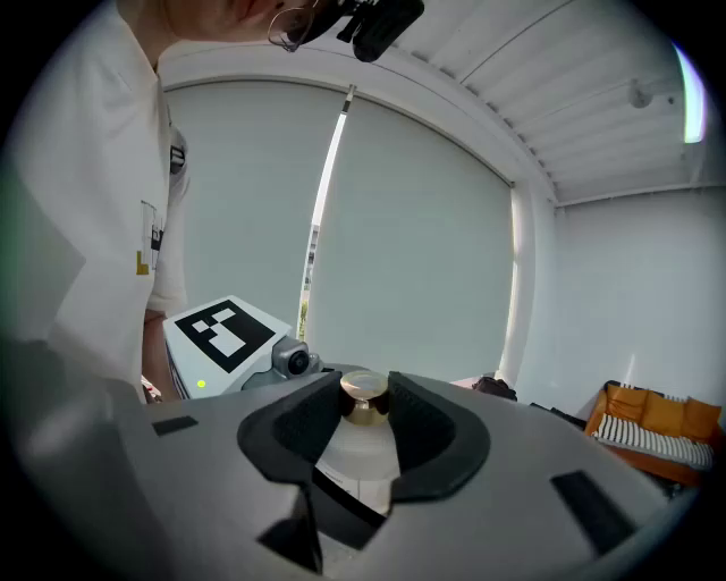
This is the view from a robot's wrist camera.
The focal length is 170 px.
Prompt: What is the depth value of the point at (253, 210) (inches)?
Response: 27.3

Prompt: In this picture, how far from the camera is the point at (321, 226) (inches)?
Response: 32.0

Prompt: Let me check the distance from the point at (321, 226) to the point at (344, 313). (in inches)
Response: 18.0

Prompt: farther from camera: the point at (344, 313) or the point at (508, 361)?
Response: point at (508, 361)

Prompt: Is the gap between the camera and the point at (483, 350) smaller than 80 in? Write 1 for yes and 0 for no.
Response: 1

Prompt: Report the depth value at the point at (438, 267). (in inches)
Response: 41.3

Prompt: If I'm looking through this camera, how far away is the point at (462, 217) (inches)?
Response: 43.9

